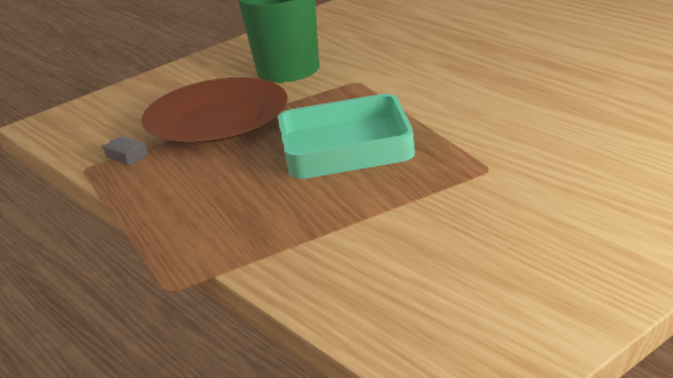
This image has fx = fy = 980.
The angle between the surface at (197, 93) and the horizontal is 22 deg.
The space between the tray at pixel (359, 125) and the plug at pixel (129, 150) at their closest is 15.5 cm.
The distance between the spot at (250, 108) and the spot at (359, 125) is 15.4 cm.
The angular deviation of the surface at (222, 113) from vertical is 90 deg.
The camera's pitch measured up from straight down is 61 deg.
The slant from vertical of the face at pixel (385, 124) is 90 deg.
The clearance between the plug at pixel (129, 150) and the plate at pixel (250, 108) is 1.5 cm.
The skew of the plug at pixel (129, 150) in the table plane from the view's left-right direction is 39 deg.
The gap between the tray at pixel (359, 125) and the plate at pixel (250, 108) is 1.4 cm.
